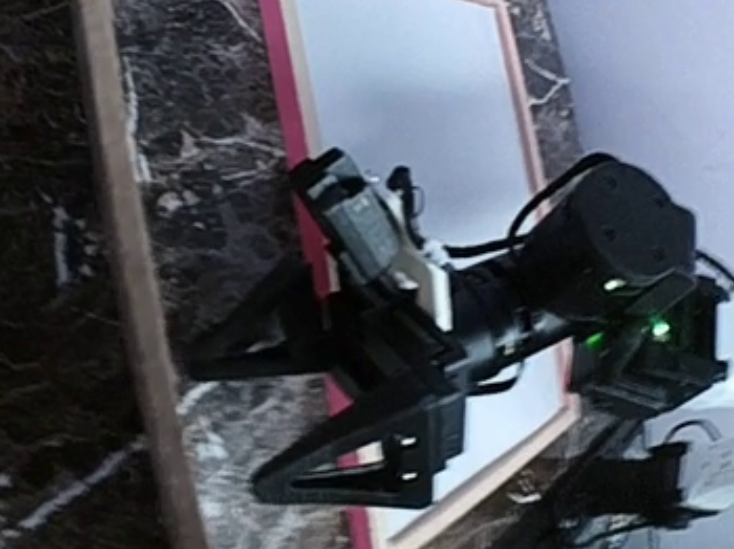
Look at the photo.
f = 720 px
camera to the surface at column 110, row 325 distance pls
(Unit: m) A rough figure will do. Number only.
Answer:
0.34
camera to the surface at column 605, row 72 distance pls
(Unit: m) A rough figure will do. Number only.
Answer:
0.88
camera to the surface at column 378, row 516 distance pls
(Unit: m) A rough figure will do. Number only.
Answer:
0.46
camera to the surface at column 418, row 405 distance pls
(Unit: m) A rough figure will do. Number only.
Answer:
0.28
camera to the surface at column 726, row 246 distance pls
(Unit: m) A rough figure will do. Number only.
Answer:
0.83
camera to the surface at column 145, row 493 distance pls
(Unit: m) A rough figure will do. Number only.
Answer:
0.34
